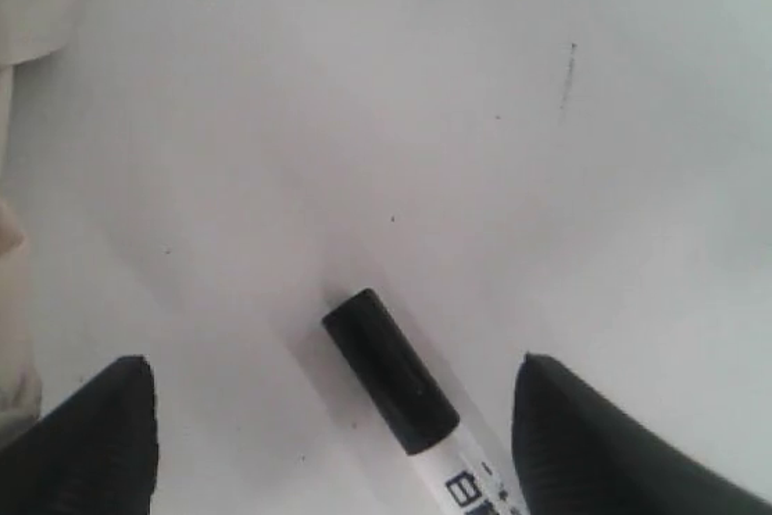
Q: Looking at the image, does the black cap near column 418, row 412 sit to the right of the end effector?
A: yes
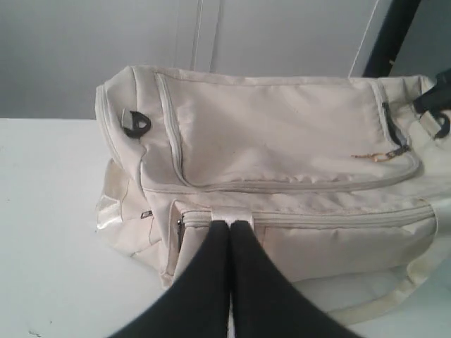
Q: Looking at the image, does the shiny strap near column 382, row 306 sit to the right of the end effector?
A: yes
